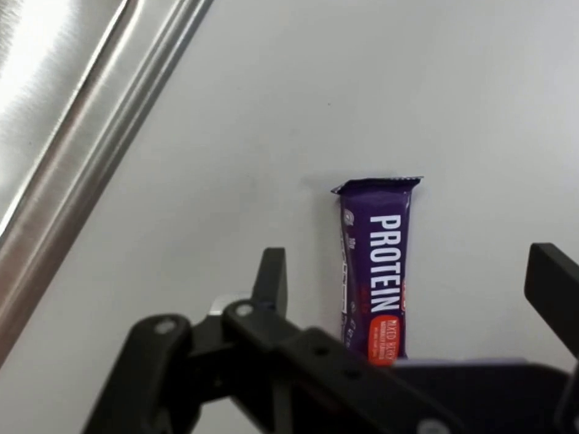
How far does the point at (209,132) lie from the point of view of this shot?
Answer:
About 25.1 centimetres
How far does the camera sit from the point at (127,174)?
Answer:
About 25.9 centimetres
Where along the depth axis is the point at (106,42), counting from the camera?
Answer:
About 24.1 centimetres
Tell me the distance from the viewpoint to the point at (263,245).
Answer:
About 26.8 centimetres
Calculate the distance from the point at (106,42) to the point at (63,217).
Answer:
About 10.1 centimetres
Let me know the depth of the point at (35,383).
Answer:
About 29.8 centimetres
